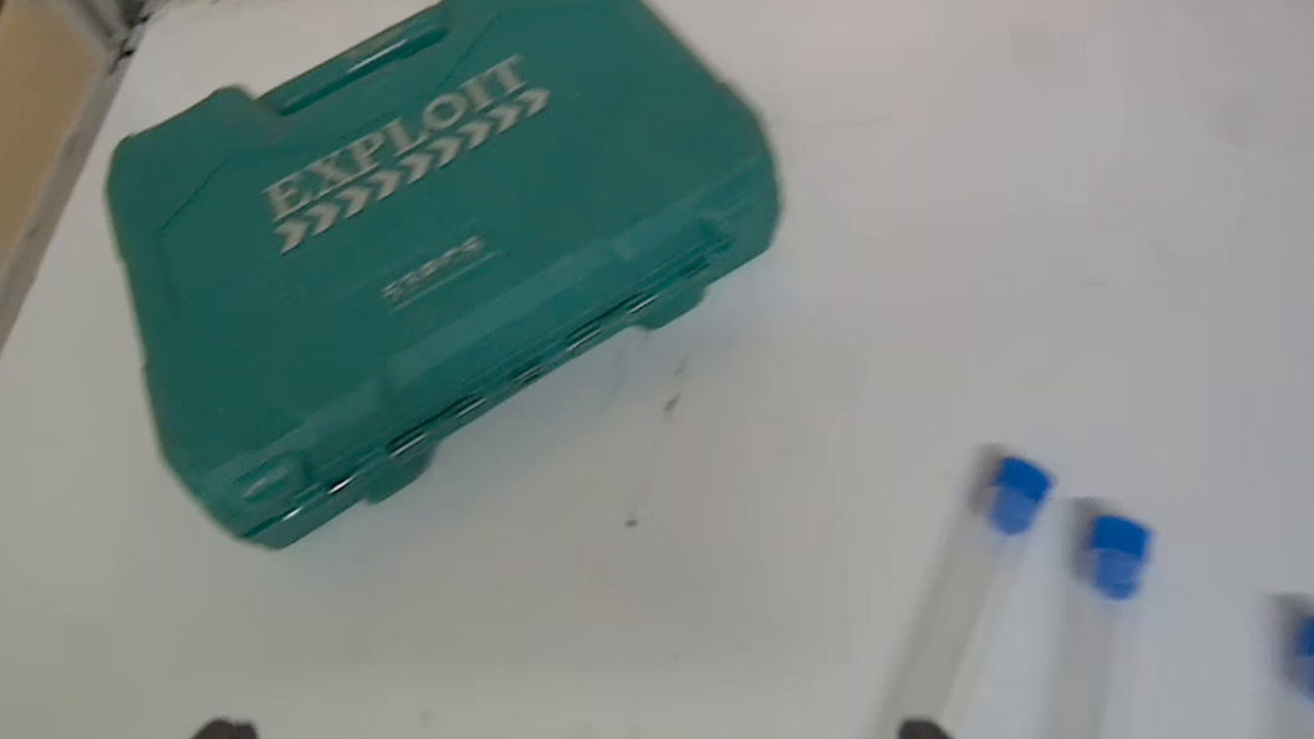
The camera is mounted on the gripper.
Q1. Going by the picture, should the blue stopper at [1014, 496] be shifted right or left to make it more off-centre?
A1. right

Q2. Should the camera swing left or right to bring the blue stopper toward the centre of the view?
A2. right

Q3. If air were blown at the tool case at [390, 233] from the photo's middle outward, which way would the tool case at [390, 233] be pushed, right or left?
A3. left

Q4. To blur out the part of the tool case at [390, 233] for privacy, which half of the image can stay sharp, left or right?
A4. right

